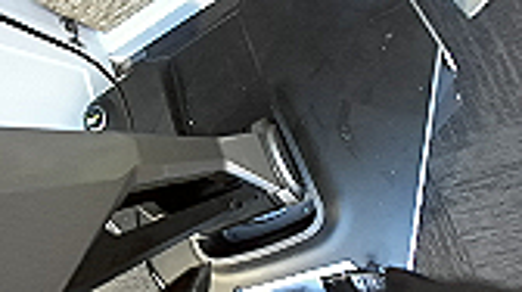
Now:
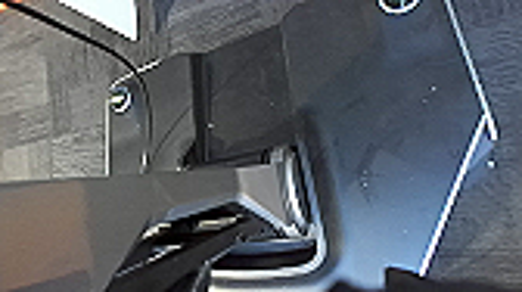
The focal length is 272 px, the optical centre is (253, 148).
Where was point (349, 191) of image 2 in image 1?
[333, 148]
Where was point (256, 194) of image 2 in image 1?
[241, 160]
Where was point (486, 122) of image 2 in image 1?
[442, 54]
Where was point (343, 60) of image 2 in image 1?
[301, 30]
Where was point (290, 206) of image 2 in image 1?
[278, 170]
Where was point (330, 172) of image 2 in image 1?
[312, 136]
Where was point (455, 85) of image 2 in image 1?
[407, 27]
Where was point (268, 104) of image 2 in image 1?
[240, 89]
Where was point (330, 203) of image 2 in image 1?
[319, 165]
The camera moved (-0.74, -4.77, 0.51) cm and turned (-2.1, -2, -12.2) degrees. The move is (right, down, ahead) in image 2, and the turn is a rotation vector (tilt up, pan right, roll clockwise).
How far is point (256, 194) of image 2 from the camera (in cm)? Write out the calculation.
Match in image 1: (241, 160)
Lens distortion: small
With the camera's turn undone = (241, 160) rotated by (2.1, 2, 12.2) degrees = (249, 148)
Disparity in y = 148 - 194 = -46 px
Pixels from centre = 148 - 148 = 0 px
Depth = (focal length * move down - pixels from centre * move ahead) / disparity = (272 * (-4.77) - 0 * 0.51) / (-46) = (-1297.44 - 0) / (-46) = -1297.44 / (-46) = 28.2 cm
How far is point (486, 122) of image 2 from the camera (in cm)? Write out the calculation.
Match in image 1: (442, 54)
Lens distortion: small
With the camera's turn undone = (442, 54) rotated by (2.1, 2, 12.2) degrees = (476, 85)
Disparity in y = 85 - 122 = -37 px
Pixels from centre = 85 - 148 = -63 px
Depth = (focal length * move down - pixels from centre * move ahead) / disparity = (272 * (-4.77) - (-63) * 0.51) / (-37) = (-1297.44 - (-32.13)) / (-37) = -1265.31 / (-37) = 34.2 cm
